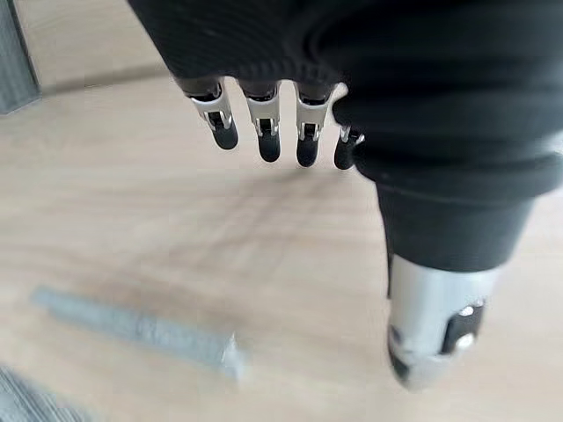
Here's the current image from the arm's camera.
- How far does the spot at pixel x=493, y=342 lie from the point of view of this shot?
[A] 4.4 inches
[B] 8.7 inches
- [A]
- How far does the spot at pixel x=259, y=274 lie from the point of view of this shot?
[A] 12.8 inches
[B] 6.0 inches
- [B]
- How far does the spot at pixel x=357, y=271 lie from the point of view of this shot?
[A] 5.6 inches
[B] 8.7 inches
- [A]
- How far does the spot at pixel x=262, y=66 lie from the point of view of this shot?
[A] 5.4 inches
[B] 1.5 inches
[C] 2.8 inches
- [C]
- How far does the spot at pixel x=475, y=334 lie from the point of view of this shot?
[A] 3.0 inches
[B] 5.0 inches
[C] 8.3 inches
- [A]
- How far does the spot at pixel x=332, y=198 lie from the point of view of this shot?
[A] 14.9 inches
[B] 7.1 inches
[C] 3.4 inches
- [B]
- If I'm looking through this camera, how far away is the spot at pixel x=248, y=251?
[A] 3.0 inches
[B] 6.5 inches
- [B]
